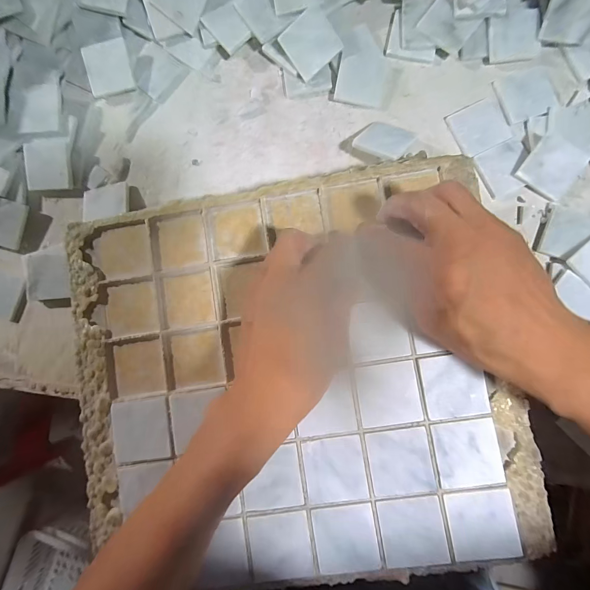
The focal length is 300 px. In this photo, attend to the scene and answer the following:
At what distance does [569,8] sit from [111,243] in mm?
475

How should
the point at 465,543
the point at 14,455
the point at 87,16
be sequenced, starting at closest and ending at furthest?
the point at 465,543 < the point at 87,16 < the point at 14,455

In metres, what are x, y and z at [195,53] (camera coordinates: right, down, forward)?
(-0.106, -0.257, 0.319)

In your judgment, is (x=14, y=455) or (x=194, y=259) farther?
(x=14, y=455)

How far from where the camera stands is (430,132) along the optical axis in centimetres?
30.6

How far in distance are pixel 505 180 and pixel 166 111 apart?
0.36m

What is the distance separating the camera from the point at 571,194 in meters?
0.29

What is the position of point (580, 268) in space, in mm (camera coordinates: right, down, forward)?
(260, -24, 272)

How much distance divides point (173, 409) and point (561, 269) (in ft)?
1.22

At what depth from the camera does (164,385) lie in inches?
10.04

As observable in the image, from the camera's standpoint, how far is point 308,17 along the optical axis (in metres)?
0.29

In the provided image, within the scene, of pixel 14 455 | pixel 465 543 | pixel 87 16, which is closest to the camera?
pixel 465 543

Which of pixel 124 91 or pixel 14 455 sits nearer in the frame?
pixel 124 91

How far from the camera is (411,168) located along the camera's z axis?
0.831ft

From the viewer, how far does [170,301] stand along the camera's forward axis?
26.2cm

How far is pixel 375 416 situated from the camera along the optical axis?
239mm

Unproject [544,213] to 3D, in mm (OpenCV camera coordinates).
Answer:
(244, -79, 292)

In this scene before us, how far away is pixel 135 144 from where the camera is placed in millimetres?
325

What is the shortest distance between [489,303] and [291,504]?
0.679 feet

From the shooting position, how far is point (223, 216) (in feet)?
0.87

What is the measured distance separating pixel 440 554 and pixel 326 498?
0.09 m

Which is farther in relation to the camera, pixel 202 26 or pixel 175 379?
pixel 202 26

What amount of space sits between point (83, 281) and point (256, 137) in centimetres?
22.0
